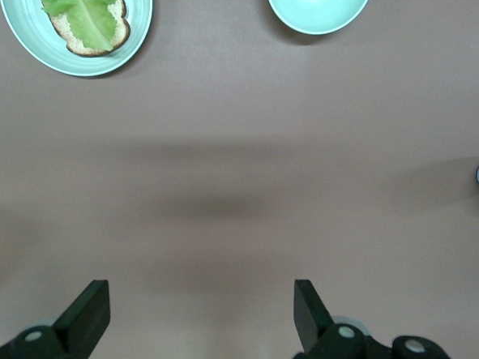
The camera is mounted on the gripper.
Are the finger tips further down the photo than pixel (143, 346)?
No

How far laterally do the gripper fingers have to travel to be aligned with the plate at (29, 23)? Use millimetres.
Left: 254 mm

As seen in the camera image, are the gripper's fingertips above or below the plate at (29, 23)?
Below

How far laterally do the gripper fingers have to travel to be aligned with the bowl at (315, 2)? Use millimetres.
Right: 135 mm

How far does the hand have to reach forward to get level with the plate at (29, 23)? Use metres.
About 0.284 m

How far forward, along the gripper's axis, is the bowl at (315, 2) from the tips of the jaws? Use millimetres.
About 279 mm

